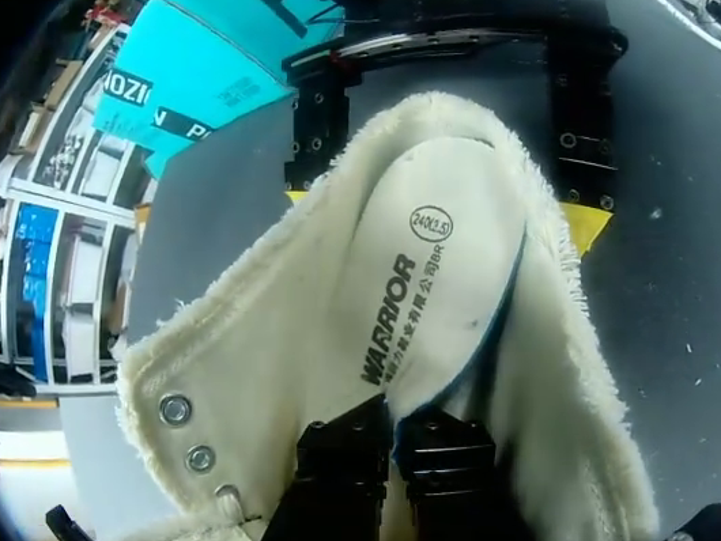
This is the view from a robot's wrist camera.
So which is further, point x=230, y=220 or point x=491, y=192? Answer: point x=230, y=220
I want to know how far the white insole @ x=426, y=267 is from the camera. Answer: about 9cm
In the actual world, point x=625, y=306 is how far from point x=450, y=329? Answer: about 8cm
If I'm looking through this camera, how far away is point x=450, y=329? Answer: about 9cm
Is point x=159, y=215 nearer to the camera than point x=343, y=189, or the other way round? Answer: point x=343, y=189
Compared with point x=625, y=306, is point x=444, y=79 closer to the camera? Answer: no
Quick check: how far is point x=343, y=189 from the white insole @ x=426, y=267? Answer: about 4cm
